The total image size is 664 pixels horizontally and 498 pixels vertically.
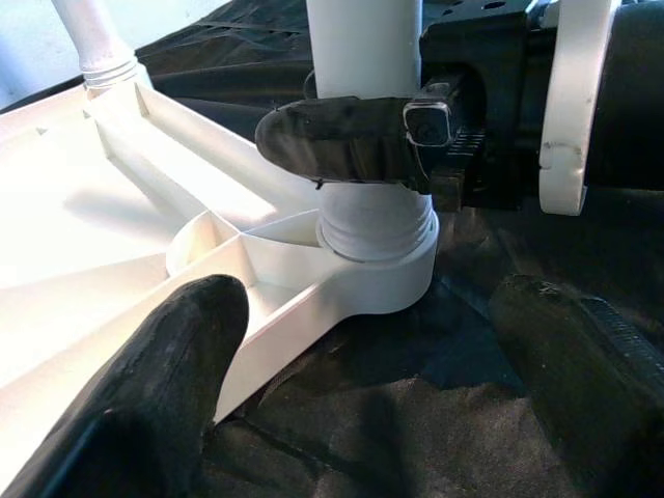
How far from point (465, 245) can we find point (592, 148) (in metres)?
0.103

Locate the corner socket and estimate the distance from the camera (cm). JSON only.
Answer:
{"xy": [379, 272], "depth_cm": 15.8}

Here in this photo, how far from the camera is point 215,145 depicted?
0.825ft

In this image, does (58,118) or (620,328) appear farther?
(58,118)

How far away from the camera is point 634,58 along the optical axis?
9.0cm

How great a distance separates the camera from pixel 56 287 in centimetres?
18.9

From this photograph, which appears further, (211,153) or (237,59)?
(237,59)

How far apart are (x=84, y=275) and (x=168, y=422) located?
160 millimetres

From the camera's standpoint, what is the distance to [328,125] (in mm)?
118

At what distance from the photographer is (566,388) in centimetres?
7.3

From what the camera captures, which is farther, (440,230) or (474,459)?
(440,230)

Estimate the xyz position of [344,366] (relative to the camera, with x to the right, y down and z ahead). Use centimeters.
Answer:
(0.5, 4.6, 16.7)

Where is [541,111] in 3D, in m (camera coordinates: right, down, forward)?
(0.048, -0.032, 0.098)

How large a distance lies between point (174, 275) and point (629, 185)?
15.2 cm

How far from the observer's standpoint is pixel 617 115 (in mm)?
93

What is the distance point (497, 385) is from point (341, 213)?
3.30 inches

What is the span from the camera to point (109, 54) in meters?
0.317

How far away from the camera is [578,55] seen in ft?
0.299
